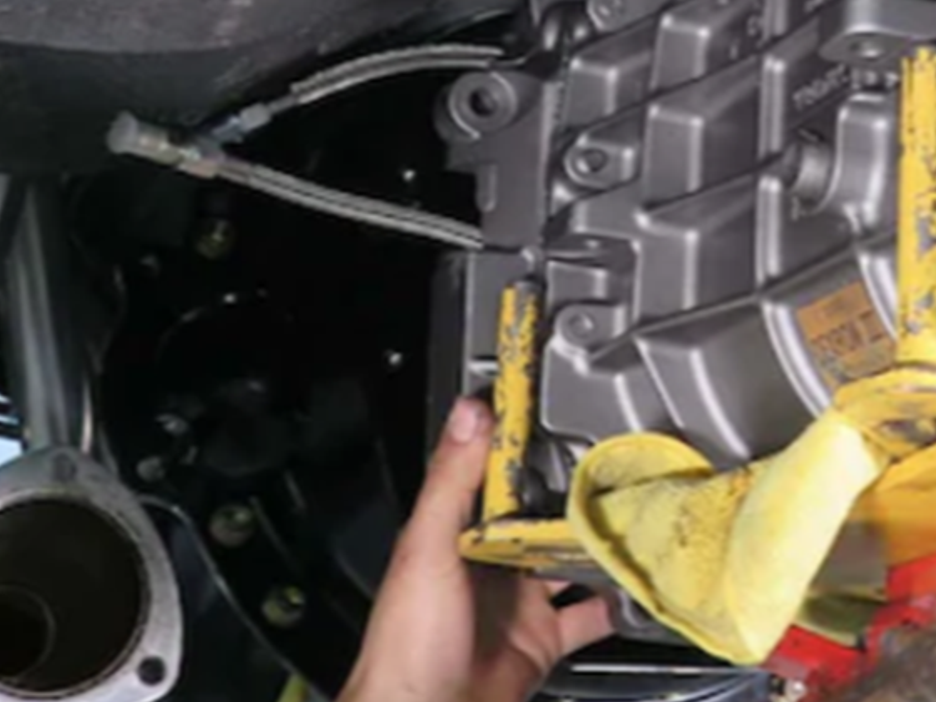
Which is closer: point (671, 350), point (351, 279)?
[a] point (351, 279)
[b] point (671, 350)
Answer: [b]
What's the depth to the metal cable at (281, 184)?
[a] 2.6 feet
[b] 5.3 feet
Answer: [b]
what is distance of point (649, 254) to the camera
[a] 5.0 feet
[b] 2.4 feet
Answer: [a]
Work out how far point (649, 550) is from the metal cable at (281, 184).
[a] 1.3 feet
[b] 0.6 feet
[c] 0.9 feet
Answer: [c]
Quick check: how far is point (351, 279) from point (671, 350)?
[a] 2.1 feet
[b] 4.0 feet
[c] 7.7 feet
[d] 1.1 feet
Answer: [d]
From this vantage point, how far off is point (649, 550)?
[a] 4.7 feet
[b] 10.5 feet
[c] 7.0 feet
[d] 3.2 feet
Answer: [a]
